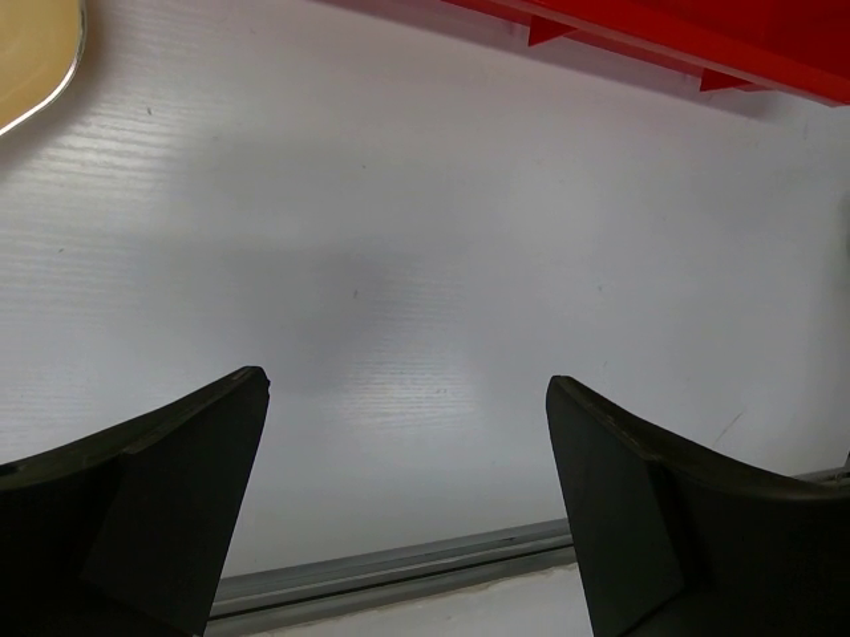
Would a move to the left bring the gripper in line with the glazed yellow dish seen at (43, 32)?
yes
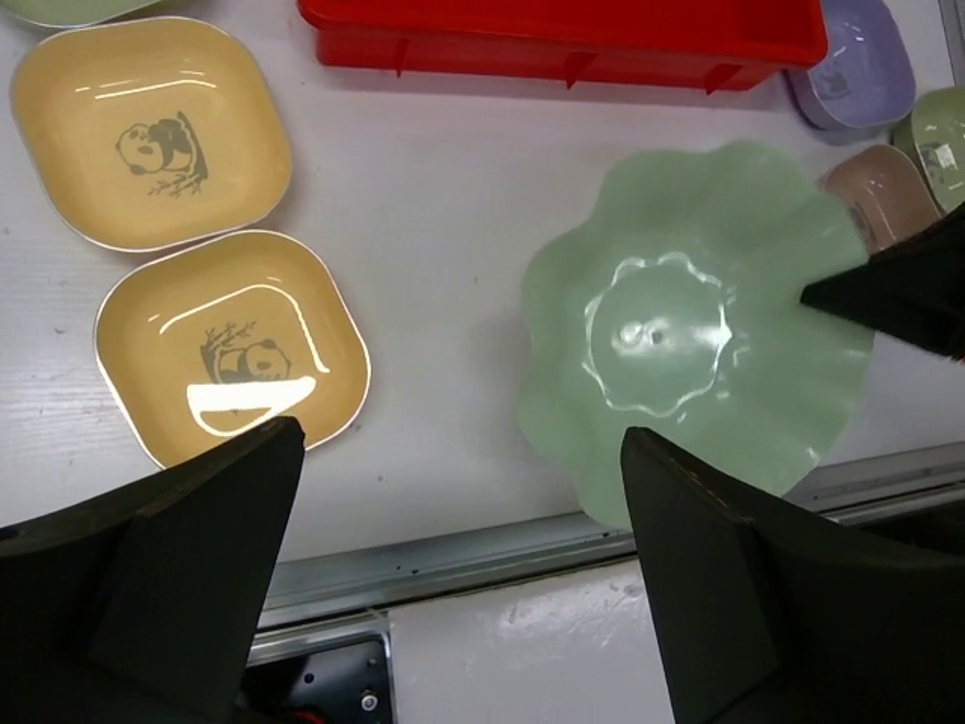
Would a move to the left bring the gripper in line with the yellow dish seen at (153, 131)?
yes
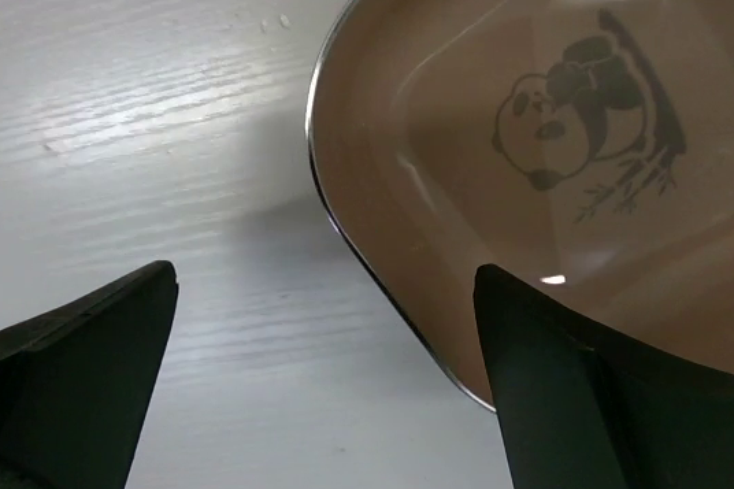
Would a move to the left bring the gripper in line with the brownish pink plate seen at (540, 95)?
no
